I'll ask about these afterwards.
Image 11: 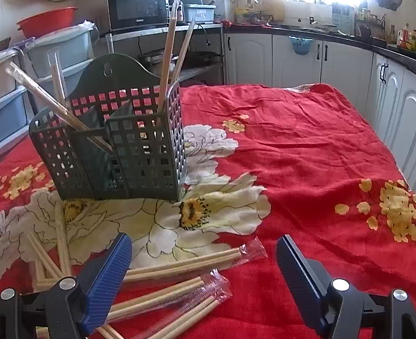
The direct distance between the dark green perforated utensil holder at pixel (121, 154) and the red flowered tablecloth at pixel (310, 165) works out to 22.9 centimeters.
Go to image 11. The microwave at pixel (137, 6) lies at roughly 94.8 centimeters from the camera.
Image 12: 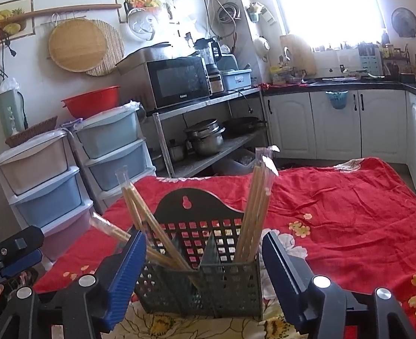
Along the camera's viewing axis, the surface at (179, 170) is 135.3 centimeters out.
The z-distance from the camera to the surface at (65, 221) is 79.7 centimeters.
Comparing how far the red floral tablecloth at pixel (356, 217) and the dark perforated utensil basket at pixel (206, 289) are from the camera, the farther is the red floral tablecloth.
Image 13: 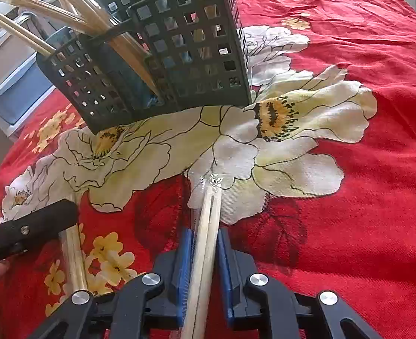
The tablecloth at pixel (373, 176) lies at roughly 10.8 centimeters from the camera.
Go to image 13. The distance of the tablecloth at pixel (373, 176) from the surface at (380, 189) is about 0.9 centimeters.
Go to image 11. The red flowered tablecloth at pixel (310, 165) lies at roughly 27.6 centimeters from the camera.
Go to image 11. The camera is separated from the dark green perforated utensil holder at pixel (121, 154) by 22.2 centimeters.
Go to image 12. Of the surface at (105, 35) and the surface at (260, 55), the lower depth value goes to the surface at (105, 35).
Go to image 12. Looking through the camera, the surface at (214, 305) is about 24.6 centimeters away.
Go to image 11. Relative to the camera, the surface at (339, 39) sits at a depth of 130.6 centimeters.
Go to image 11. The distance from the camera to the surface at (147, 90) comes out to 25.6 centimeters.
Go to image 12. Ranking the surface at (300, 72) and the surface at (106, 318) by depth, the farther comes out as the surface at (300, 72).
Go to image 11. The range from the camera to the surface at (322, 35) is 135.9 centimeters.
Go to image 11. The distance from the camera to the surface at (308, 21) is 174.5 centimeters.
